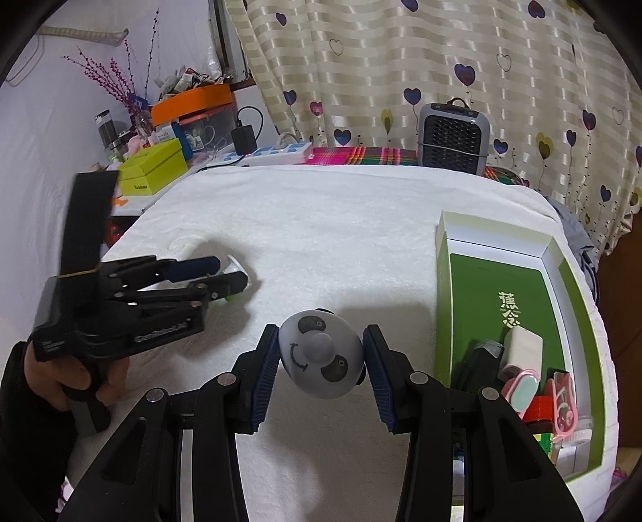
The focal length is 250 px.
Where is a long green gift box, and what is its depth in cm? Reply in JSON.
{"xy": [443, 289], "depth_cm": 17.2}
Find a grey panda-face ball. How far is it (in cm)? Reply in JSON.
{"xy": [319, 357], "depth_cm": 9.9}
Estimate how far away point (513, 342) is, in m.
0.13
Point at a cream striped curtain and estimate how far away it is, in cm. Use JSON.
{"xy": [401, 64], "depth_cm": 41.9}
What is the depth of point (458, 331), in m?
0.17
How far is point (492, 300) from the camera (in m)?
0.18
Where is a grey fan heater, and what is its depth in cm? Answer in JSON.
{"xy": [454, 135], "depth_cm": 29.4}
